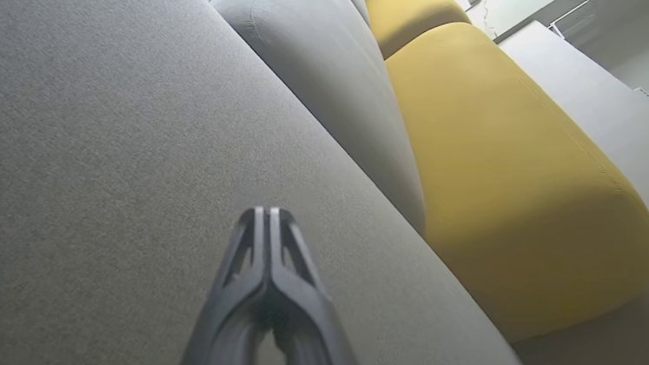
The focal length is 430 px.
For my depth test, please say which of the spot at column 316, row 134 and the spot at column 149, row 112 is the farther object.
The spot at column 316, row 134.
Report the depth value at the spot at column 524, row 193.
About 84.9 centimeters.
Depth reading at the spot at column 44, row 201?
About 16.9 centimeters.
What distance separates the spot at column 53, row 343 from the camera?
About 15.2 centimeters.
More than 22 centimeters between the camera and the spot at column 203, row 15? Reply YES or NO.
YES.
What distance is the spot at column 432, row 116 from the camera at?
About 119.1 centimeters.
